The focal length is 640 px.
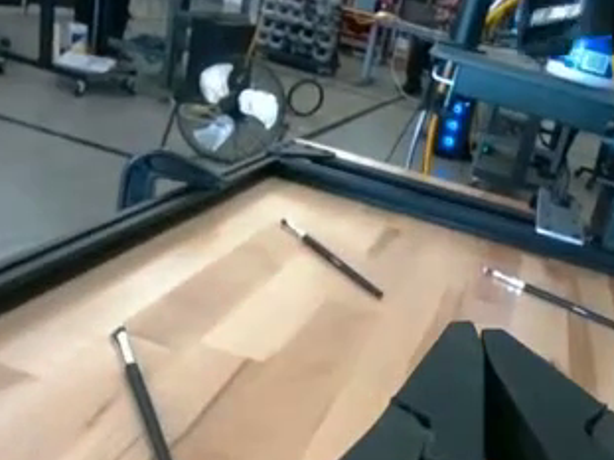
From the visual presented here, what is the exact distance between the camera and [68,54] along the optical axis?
13.571ft

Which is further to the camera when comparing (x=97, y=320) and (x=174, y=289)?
(x=174, y=289)

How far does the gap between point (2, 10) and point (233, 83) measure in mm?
2044

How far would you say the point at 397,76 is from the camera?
201.62 inches

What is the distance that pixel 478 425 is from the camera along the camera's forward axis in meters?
0.069

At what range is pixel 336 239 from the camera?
55.5 cm

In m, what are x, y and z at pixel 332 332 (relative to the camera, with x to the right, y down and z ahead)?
(0.017, 0.065, 0.408)

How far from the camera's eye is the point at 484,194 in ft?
2.365

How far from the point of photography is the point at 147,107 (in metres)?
3.960

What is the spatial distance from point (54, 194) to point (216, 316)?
7.826ft

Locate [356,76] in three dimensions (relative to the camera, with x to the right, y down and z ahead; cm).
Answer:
(41.6, -125.0, 523.6)

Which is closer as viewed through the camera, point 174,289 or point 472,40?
point 174,289

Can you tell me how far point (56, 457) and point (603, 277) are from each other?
48.6 cm

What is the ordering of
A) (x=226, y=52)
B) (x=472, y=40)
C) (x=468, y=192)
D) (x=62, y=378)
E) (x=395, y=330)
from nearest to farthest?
1. (x=62, y=378)
2. (x=395, y=330)
3. (x=468, y=192)
4. (x=472, y=40)
5. (x=226, y=52)

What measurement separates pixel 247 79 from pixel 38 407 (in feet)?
10.167

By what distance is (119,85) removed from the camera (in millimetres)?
4169

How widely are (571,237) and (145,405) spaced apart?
0.449 meters

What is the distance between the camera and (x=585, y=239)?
601 mm

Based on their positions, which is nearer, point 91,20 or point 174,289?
point 174,289

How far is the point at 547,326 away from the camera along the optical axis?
464 millimetres

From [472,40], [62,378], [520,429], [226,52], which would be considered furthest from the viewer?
[226,52]

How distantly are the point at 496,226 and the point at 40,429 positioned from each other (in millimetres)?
456

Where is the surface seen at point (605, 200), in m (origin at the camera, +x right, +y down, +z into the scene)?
(0.292, -0.030, 0.588)
